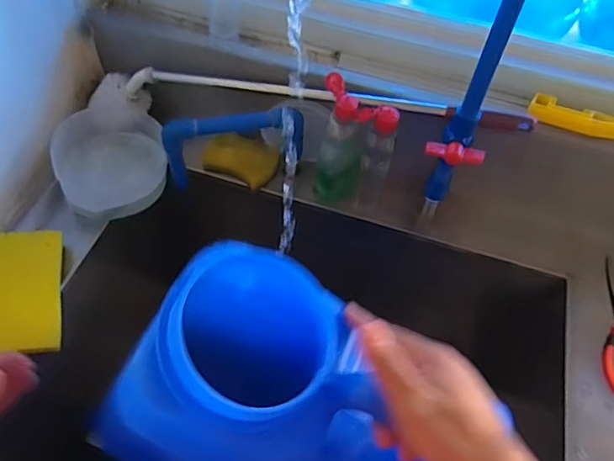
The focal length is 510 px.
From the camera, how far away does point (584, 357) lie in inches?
24.11

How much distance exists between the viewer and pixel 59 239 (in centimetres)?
62.5

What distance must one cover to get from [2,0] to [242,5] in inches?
10.97

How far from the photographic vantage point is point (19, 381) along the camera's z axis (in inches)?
16.61

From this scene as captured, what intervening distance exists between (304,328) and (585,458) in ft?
1.217

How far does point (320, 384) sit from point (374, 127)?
0.356m

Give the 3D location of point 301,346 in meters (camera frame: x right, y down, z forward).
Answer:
(-0.004, 0.091, 0.400)

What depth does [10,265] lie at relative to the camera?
578 millimetres

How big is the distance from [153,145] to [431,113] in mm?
386

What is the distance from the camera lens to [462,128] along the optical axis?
585 mm

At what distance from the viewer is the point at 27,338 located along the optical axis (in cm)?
55.5

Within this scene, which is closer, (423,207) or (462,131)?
(462,131)

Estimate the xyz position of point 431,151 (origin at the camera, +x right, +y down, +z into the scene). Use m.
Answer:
(0.146, -0.092, 0.596)

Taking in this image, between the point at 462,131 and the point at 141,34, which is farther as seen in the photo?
the point at 141,34

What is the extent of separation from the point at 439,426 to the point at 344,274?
60.1cm

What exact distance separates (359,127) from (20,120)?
41.3 cm

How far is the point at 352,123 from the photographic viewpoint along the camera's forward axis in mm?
634

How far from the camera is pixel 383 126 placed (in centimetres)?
62.1

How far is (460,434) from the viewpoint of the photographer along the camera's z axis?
31.0cm

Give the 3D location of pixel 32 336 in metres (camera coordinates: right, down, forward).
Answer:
(-0.301, 0.117, 0.557)

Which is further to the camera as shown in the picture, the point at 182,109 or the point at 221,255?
the point at 182,109

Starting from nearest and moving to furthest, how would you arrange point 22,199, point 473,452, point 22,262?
point 473,452, point 22,262, point 22,199

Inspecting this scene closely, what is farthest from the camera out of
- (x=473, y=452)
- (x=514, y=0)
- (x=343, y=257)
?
(x=343, y=257)
